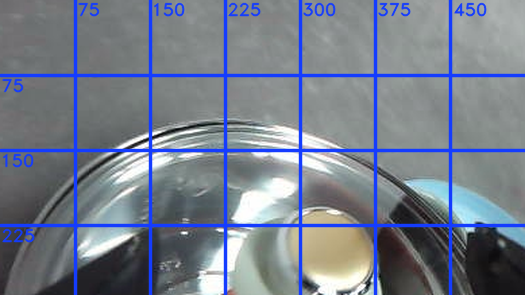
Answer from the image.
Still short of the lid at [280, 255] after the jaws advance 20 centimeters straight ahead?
no
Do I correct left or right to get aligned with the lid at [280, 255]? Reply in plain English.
Looks like left.
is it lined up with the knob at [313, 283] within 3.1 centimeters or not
no
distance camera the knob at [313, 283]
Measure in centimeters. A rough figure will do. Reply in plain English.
About 24 centimeters.
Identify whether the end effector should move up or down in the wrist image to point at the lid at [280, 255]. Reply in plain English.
Down, in its own frame.
